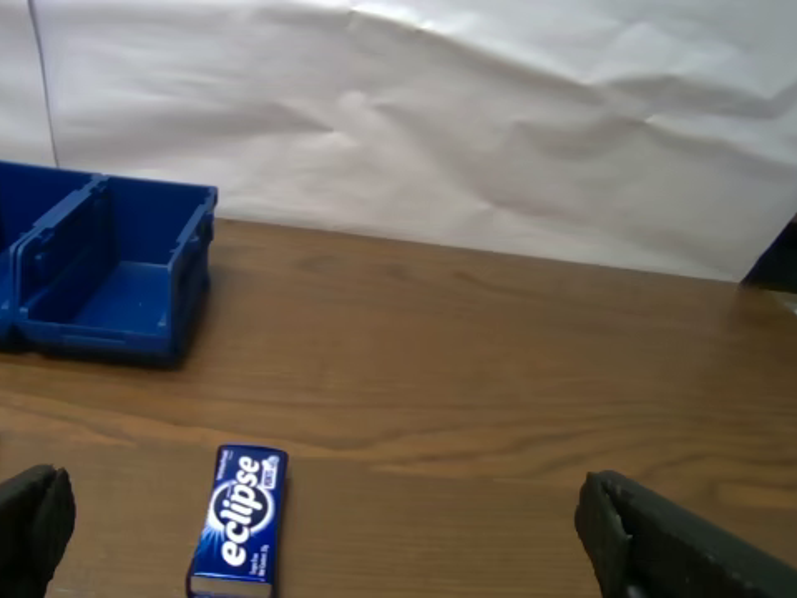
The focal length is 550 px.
[request] In the image, to point at the blue pack seen at (231, 567), up or down for the end effector?
[reply] down
[request] I need to line up with the blue pack seen at (231, 567). How far sideways (inches)? Just the number. Use signs: + is right.
[reply] -1.8
[request] Depth estimate for the blue pack seen at (231, 567), please. [inches] Just the number.
[reply] 9.4
